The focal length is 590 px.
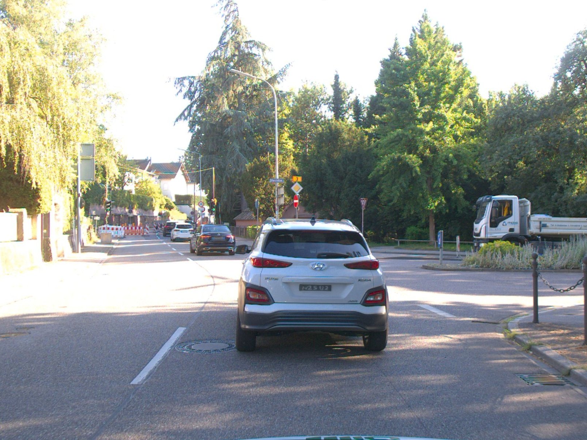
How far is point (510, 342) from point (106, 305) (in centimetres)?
703

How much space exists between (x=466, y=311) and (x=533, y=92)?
1148 inches

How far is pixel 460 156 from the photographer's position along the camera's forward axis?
126ft

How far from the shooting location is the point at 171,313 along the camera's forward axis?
32.7 ft

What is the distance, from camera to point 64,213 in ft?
95.9

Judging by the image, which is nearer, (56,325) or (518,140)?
(56,325)

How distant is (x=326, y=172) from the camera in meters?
40.9

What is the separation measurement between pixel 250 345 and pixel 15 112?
11.9 meters

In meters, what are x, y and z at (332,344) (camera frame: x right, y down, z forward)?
(0.45, 1.36, 6.82)

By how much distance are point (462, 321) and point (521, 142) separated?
91.1 feet

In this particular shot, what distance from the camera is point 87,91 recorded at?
3586 centimetres

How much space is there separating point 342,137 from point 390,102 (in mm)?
5418

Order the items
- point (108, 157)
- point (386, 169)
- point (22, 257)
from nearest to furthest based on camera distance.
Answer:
1. point (22, 257)
2. point (108, 157)
3. point (386, 169)

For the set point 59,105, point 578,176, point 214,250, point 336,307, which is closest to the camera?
point 336,307

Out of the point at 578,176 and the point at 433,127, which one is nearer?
the point at 578,176

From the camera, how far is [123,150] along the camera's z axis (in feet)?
124

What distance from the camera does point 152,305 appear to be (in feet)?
35.8

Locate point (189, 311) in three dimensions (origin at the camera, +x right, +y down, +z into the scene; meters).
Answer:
(-1.78, 1.49, 10.24)

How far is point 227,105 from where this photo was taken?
7105 centimetres

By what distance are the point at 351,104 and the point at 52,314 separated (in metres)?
71.1

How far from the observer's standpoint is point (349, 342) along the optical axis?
6399 mm

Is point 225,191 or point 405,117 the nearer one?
point 405,117

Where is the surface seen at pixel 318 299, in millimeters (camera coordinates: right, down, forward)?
(267, 793, 6236)
